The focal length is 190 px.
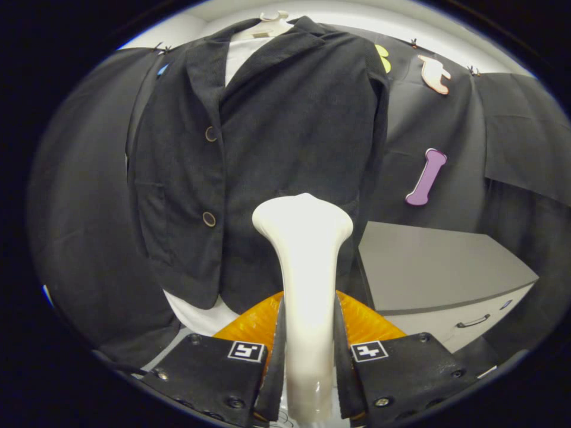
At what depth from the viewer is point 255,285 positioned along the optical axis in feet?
0.88

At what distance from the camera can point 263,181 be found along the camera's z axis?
0.23 metres

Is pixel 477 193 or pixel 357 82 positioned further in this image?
pixel 477 193

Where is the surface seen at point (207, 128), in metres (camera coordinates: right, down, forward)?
(-0.099, -0.120, 0.205)

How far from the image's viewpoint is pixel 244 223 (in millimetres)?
241

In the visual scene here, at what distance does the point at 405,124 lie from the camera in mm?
548

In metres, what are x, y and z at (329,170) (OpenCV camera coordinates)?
(0.050, -0.058, 0.217)

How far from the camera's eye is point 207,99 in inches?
7.25

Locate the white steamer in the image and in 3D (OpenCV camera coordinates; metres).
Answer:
(304, 261), at (0.013, 0.037, 0.129)

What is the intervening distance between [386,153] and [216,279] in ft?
2.21

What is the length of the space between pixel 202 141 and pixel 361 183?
20.9cm

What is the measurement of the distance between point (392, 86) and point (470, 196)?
2.138 ft

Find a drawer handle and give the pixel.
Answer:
(473, 323)

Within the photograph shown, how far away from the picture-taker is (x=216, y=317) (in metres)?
0.30

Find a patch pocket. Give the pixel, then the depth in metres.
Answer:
(155, 220), 0.256 metres

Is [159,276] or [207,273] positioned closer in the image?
[207,273]

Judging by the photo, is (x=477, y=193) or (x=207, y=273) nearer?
(x=207, y=273)

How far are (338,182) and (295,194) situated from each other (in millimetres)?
53

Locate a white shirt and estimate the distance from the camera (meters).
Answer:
(197, 311), 0.303 meters

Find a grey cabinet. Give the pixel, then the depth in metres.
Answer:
(432, 267), 0.266 metres

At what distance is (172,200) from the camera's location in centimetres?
24.4

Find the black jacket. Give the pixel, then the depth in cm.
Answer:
[277,148], 21.7 cm

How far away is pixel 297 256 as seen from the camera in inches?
5.16
